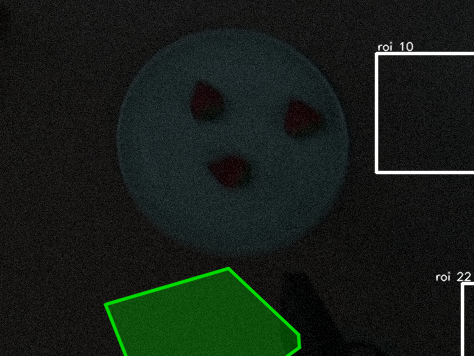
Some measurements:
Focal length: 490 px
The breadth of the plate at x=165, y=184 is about 20 cm.
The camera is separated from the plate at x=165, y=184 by 46 cm.
